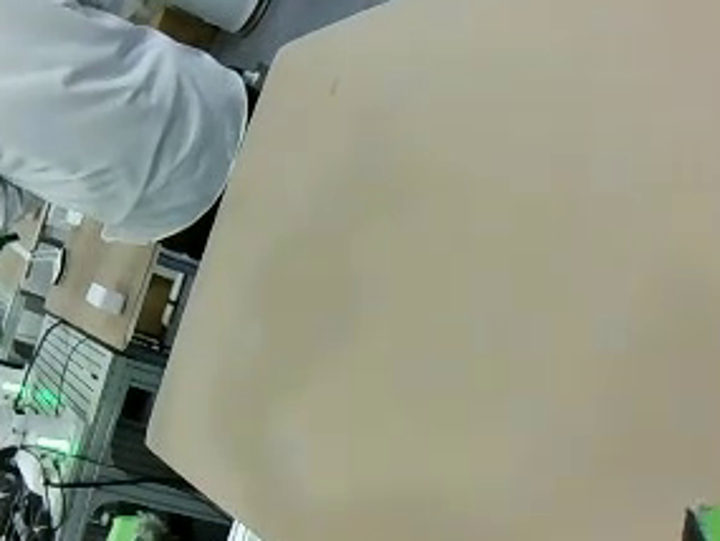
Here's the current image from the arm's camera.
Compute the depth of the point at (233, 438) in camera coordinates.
98.5 centimeters

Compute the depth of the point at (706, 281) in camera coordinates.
50.6 centimeters

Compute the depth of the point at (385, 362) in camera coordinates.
77.1 centimeters

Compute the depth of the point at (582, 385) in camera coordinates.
56.5 centimeters

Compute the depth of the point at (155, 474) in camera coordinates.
224.6 centimeters

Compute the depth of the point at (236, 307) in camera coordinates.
109.9 centimeters

